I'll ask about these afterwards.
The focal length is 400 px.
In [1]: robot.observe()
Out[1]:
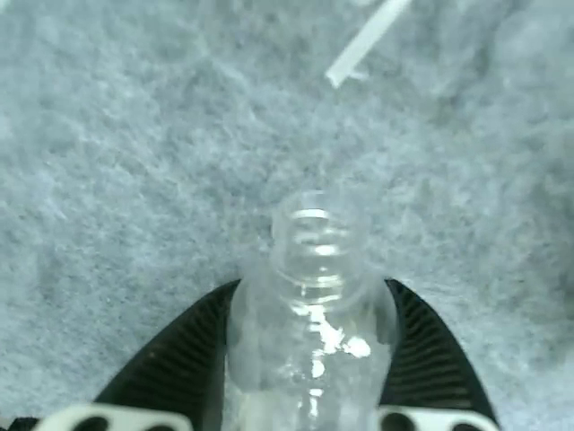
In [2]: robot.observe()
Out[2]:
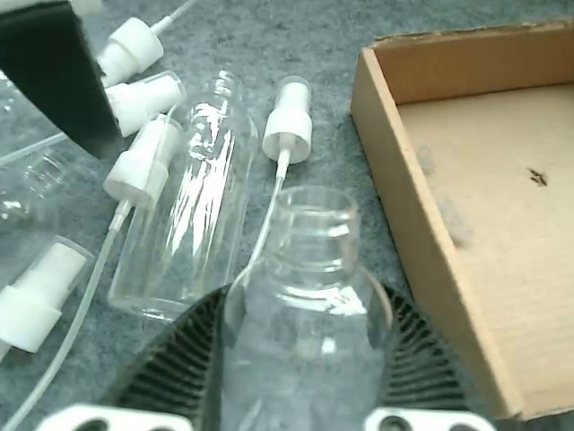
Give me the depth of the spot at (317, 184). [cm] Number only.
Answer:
19.7
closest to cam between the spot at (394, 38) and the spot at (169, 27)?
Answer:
spot at (394, 38)
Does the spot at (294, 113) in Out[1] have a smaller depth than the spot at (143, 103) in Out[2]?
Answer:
yes
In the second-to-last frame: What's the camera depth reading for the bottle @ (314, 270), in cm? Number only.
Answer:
10.6
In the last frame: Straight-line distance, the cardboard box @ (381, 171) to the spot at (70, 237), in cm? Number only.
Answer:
14.1
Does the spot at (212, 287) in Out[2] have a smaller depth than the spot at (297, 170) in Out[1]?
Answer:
no
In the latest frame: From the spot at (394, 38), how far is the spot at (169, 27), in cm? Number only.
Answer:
13.2
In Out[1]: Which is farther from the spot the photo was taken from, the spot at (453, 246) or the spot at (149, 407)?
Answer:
spot at (453, 246)
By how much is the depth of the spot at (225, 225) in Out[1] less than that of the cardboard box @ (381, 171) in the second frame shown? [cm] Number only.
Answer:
7.0
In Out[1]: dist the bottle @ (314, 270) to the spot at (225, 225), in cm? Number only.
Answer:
2.8
